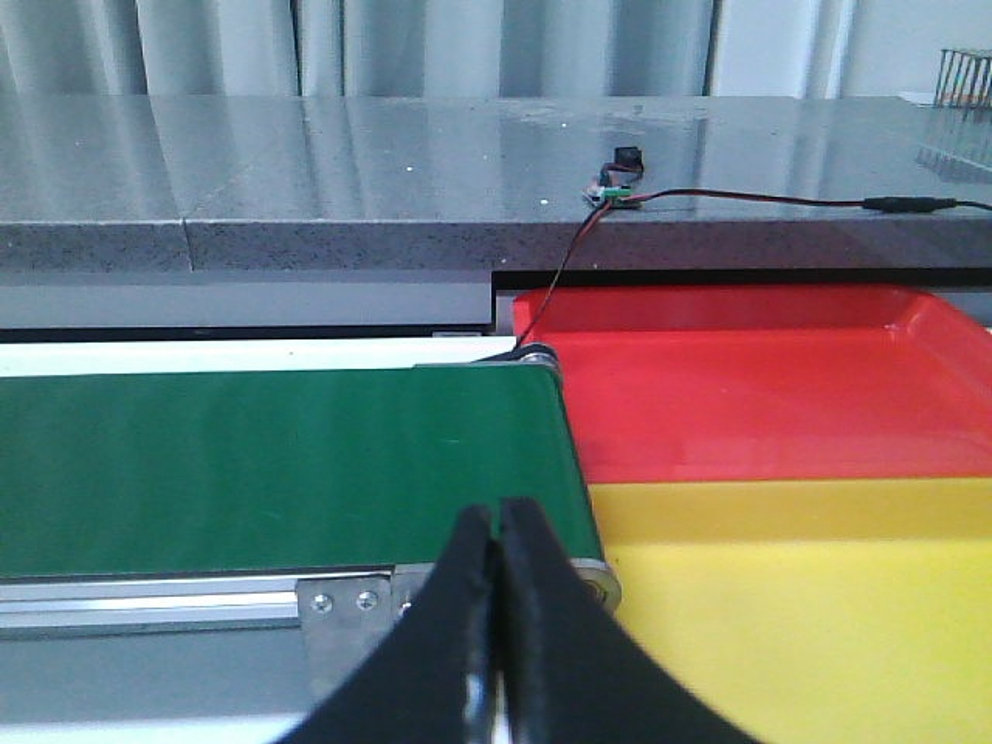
move to the yellow tray @ (822,608) in tool frame: right by 14.3 cm / down by 15.5 cm / forward by 18.5 cm
sideways move to the red tray @ (698,383): right by 13.9 cm
jaw tips to the red tray @ (698,383) forward along the tool axis: 39.5 cm
